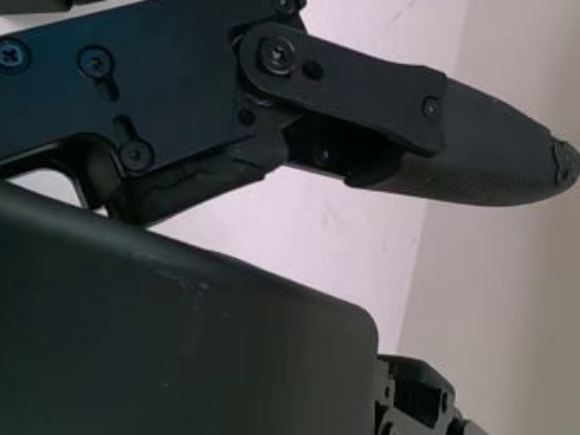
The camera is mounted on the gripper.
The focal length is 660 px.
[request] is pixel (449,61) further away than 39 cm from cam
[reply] Yep.
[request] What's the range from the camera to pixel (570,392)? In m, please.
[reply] 0.614 m.
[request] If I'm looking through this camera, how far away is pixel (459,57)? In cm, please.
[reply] 83.3 cm.
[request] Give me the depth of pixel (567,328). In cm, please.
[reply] 63.9 cm.
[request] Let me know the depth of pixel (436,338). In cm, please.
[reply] 68.7 cm.
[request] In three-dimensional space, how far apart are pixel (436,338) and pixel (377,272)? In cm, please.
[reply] 10.3 cm.
